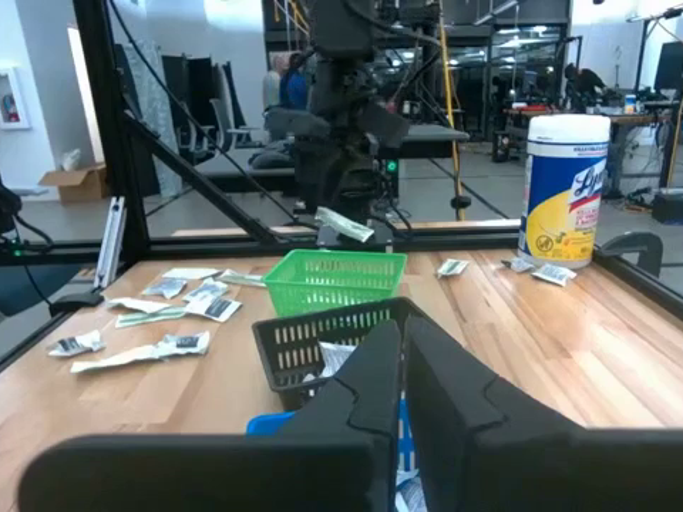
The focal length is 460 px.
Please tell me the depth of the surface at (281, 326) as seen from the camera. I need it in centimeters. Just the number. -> 42.0
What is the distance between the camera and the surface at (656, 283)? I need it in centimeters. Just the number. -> 56.4
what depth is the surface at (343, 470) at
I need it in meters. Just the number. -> 0.035
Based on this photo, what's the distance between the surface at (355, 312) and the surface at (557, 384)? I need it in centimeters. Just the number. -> 19.4
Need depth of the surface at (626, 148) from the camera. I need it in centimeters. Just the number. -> 375.2
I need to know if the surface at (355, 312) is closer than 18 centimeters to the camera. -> no
